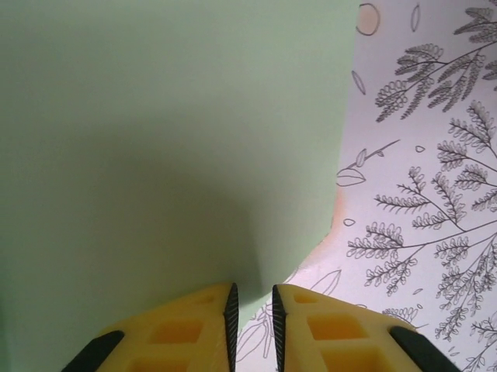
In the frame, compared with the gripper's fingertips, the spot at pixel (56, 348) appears lower.
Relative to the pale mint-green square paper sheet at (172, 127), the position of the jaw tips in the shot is lower.
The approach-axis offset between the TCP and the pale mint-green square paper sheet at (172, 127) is 10 mm.
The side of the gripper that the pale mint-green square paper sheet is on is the left.
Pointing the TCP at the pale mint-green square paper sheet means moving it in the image up.
